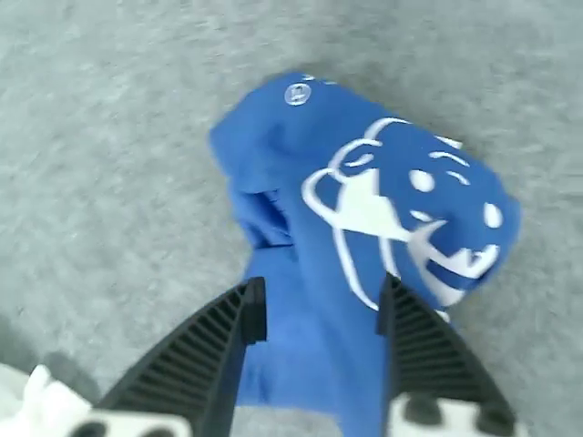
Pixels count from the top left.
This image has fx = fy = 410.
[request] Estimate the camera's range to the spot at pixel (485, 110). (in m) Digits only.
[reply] 0.248
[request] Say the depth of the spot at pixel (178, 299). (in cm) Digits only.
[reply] 26.8
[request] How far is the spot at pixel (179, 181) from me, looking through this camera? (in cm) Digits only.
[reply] 26.8
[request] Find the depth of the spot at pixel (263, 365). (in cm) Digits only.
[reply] 24.8
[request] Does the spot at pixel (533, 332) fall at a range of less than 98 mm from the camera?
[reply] No.
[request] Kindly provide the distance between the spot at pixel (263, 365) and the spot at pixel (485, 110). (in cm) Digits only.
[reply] 20.4
